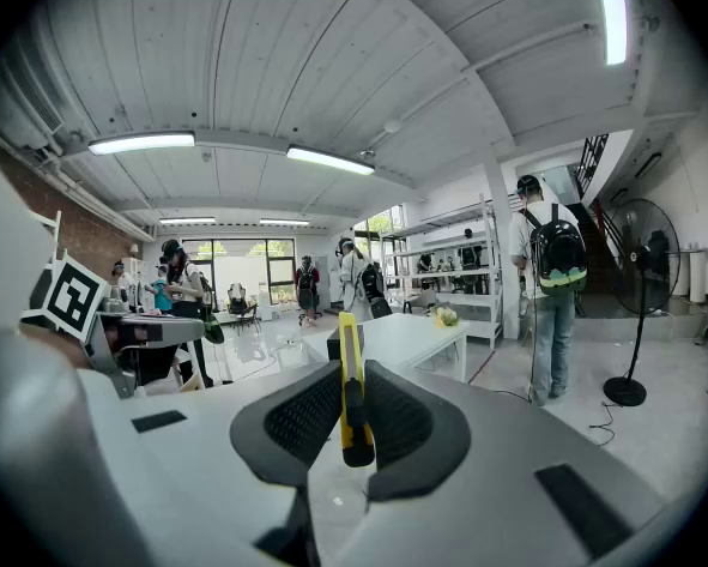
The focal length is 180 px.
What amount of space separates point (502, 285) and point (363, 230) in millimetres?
4796

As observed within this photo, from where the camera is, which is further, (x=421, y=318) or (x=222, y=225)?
(x=222, y=225)

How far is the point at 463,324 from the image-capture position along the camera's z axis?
93.7 cm

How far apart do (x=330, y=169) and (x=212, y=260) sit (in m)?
4.532

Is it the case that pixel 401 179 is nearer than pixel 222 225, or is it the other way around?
pixel 401 179

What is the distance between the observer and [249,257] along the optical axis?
17.256 ft

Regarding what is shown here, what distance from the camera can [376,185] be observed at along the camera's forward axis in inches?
131.99

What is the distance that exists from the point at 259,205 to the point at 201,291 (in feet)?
8.453

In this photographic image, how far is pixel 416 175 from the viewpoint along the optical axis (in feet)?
9.819

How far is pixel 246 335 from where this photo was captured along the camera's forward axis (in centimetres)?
374.3

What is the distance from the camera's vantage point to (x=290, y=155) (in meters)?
1.715

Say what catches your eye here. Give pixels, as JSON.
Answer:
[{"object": "utility knife", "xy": [350, 387]}]

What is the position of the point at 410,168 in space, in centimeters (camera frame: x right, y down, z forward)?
(97.6, -200.5, 276.0)

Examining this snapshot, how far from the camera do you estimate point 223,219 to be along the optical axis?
4239 millimetres

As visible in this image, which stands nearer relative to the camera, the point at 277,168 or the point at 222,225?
the point at 277,168

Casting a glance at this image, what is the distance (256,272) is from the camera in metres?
5.371

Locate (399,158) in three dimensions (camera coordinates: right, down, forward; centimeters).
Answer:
(71.2, -196.6, 247.2)

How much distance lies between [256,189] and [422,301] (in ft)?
11.587
